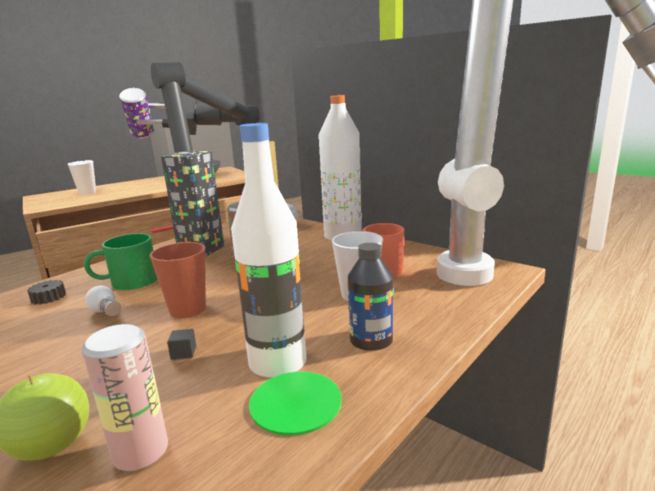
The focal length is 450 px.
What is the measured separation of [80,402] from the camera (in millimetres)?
456

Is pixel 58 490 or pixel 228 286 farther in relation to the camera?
pixel 228 286

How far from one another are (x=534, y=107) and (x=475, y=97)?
305mm

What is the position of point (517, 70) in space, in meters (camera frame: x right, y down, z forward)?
(0.385, -0.355, 0.920)

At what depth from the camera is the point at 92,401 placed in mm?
535

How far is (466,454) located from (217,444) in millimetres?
972

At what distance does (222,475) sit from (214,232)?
632mm

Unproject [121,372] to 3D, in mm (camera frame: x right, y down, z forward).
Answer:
(-180, 111, 395)

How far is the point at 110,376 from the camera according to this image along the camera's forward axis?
392mm

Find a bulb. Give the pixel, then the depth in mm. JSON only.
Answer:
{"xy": [102, 301], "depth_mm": 714}

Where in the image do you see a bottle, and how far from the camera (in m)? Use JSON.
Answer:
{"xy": [370, 300], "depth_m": 0.580}

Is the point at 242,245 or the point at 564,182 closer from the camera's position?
the point at 242,245

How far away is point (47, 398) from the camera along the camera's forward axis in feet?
1.418

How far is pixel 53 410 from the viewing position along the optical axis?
430 mm

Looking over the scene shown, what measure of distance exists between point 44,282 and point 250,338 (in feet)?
1.641

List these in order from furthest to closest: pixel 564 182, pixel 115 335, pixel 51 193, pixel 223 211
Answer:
pixel 51 193
pixel 223 211
pixel 564 182
pixel 115 335

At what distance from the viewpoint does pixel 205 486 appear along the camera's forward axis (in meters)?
0.413

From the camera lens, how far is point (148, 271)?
0.840 metres

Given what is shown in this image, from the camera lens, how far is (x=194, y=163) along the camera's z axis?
0.908m

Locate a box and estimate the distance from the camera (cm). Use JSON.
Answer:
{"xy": [193, 199], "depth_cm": 92.6}
